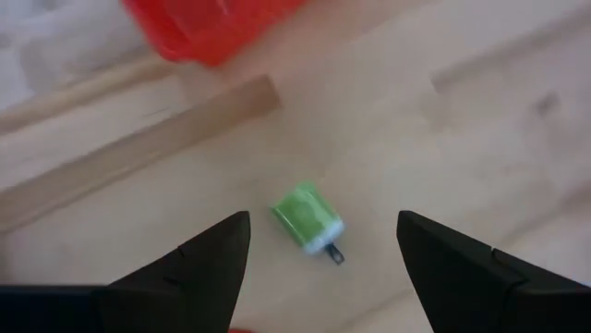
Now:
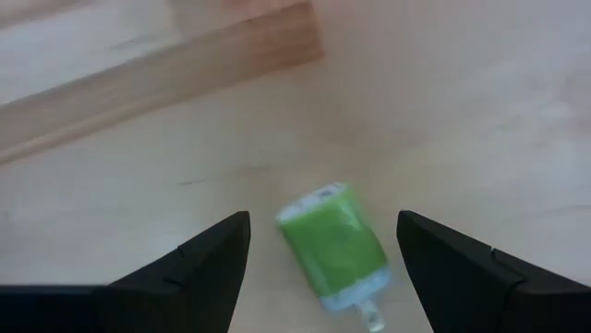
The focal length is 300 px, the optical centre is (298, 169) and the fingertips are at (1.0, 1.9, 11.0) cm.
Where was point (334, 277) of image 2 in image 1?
[308, 231]
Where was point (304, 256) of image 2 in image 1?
[288, 224]
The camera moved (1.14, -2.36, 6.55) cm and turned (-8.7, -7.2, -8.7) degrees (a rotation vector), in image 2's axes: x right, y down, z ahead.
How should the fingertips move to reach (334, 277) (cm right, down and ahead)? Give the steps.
Match in image 1: (308, 231)
Lens distortion: small
With the camera's turn undone = (308, 231) rotated by (8.7, 7.2, 8.7) degrees = (339, 189)
Disparity in y = 189 - 277 = -88 px
Pixels from centre = 189 - 169 = 20 px
Depth = (focal length × move down - pixels from centre × move ahead) / disparity = (300 × (-2.36) - 20 × 6.55) / (-88) = (-708 - 131) / (-88) = -839 / (-88) = 9.5 cm
Right of the camera = (x - centre x) × depth / focal length = (334 - 298) × 9.5 / 300 = 1.1 cm
Down from the camera = (y - centre y) × depth / focal length = (277 - 169) × 9.5 / 300 = 3.4 cm
From the fingertips = (right, down, depth) - fingertips = (1.1, 3.4, 9.5) - (1.0, 1.9, 11.0) = (0.1, 1.5, -1.5) cm
Would closing now pinch that exact spot? yes
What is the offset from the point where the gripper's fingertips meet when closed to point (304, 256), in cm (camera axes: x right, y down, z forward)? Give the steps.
Match in image 1: (288, 224)
Lens distortion: small
With the camera's turn undone = (288, 224) rotated by (8.7, 7.2, 8.7) degrees = (321, 179)
Disparity in y = 179 - 256 = -77 px
Pixels from centre = 179 - 169 = 10 px
Depth = (focal length × move down - pixels from centre × move ahead) / disparity = (300 × (-2.36) - 10 × 6.55) / (-77) = (-708 - 65.5) / (-77) = -773.5 / (-77) = 10.0 cm
Right of the camera = (x - centre x) × depth / focal length = (304 - 298) × 10.0 / 300 = 0.2 cm
Down from the camera = (y - centre y) × depth / focal length = (256 - 169) × 10.0 / 300 = 2.9 cm
From the fingertips = (right, down, depth) - fingertips = (0.2, 2.9, 10.0) - (1.0, 1.9, 11.0) = (-0.8, 1.0, -1.0) cm
Would closing now pinch that exact spot? yes
